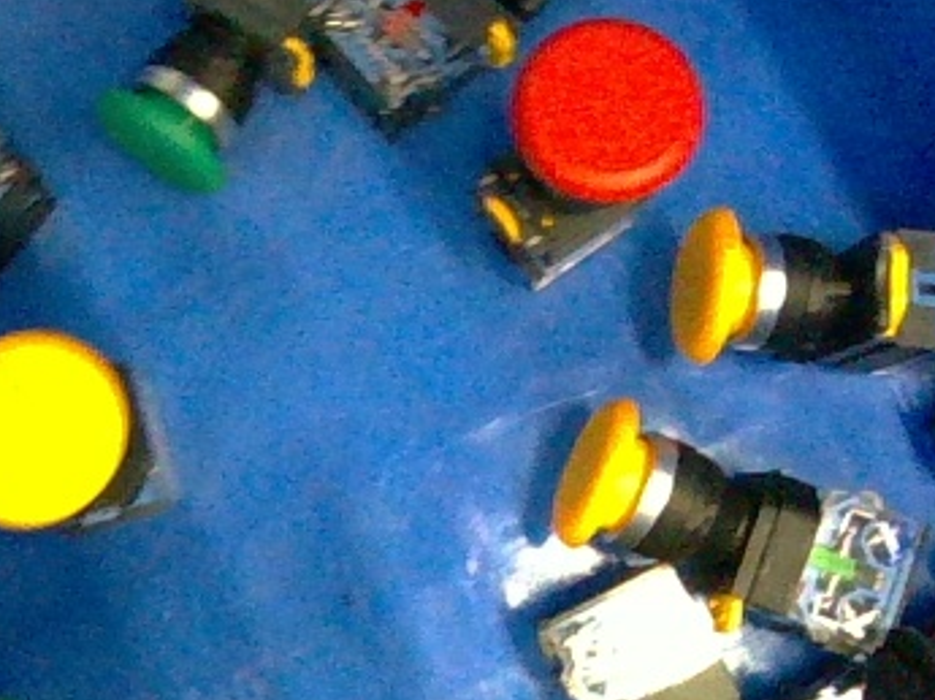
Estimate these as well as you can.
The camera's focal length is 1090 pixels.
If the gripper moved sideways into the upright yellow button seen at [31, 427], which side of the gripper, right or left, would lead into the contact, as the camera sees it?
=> left
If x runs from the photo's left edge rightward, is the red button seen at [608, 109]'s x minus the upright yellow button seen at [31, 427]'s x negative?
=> no
